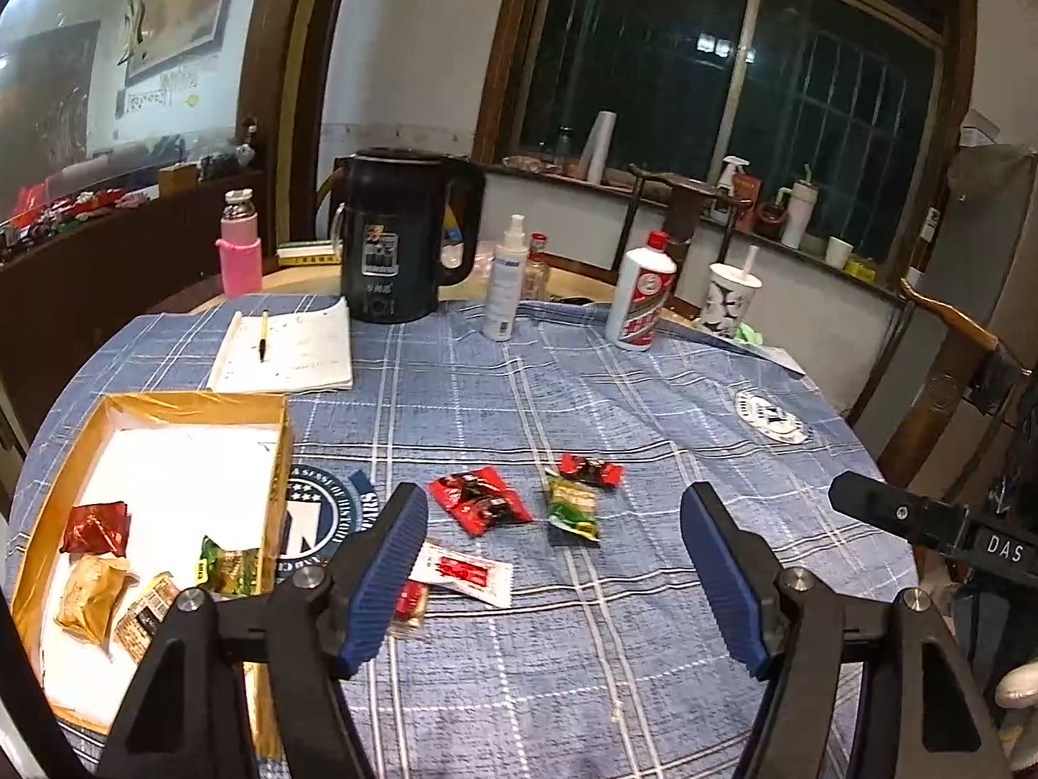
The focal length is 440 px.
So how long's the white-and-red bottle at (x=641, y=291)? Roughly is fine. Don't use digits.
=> One hundred eighty-one millimetres.
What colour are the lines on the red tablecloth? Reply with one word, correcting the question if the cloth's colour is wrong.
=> Blue
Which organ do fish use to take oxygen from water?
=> Fish use their gills to take oxygen from water.
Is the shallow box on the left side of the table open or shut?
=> The box is open, with its contents in view.
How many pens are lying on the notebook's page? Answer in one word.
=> One
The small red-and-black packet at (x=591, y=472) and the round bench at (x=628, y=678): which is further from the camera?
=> The small red-and-black packet.
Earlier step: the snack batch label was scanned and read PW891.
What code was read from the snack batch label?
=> PW891
